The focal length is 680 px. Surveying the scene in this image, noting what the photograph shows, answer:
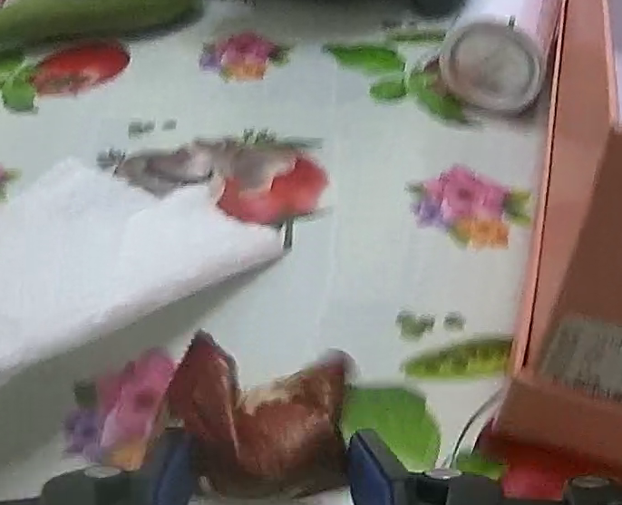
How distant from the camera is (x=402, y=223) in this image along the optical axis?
11.53 inches

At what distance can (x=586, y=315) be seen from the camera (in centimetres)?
17.0

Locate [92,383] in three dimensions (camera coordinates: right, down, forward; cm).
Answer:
(-7.8, 4.6, 22.9)

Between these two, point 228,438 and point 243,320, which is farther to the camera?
point 243,320

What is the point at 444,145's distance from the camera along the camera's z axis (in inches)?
13.35

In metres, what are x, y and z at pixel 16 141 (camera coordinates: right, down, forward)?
(-0.159, -0.062, 0.341)

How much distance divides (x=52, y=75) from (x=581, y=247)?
34.5 centimetres

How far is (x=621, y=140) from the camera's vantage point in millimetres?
136

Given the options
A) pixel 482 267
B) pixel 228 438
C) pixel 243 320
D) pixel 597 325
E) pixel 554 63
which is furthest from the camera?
pixel 554 63

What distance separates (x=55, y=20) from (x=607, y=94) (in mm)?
370

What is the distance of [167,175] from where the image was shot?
317mm

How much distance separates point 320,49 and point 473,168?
0.458 feet

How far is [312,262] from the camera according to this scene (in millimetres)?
275

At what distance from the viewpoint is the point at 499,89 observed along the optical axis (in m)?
0.35

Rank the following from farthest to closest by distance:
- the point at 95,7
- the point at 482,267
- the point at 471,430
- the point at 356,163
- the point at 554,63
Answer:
the point at 95,7, the point at 554,63, the point at 356,163, the point at 482,267, the point at 471,430

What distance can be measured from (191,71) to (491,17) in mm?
177

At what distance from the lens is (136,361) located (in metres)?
0.24

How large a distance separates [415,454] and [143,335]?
10.8 cm

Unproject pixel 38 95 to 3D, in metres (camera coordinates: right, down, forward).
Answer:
(-0.163, -0.097, 0.377)

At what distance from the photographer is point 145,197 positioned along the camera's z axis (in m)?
0.30

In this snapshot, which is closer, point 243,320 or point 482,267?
point 243,320

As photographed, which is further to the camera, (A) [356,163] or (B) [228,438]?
(A) [356,163]

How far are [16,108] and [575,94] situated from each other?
0.30 metres
